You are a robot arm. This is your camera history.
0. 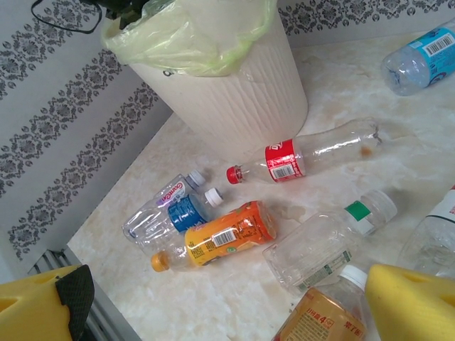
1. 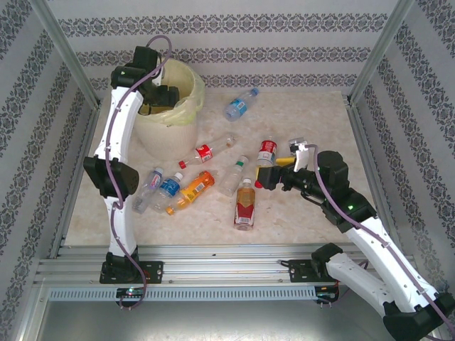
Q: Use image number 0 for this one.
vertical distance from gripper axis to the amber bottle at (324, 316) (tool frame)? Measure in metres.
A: About 0.165 m down.
